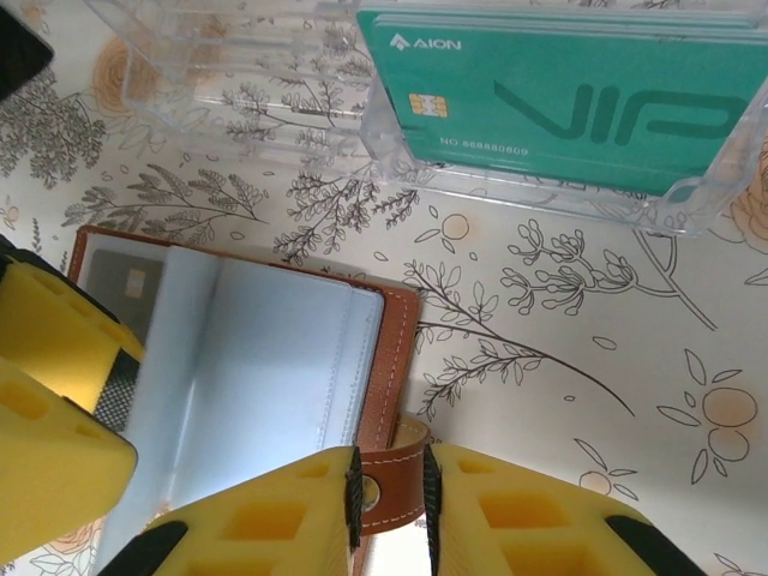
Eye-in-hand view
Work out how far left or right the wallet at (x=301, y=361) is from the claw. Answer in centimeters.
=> Estimate: 3.0 centimeters left.
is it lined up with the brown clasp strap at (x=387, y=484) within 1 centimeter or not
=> No
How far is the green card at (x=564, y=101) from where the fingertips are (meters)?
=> 0.095 meters in a straight line.
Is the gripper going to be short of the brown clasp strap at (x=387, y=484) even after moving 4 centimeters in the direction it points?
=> No
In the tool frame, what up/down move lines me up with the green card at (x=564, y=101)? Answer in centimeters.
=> Move the gripper 6.5 centimeters up.
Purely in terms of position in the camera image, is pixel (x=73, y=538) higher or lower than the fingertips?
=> In the camera image, pixel (x=73, y=538) appears lower than the fingertips.
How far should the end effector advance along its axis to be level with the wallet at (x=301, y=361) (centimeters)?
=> Roughly 6.6 centimeters.
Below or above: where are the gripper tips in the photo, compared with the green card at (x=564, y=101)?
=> The gripper tips appear below the green card at (x=564, y=101) in the photo.
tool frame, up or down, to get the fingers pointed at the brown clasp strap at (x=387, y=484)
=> It's down in the gripper's frame.
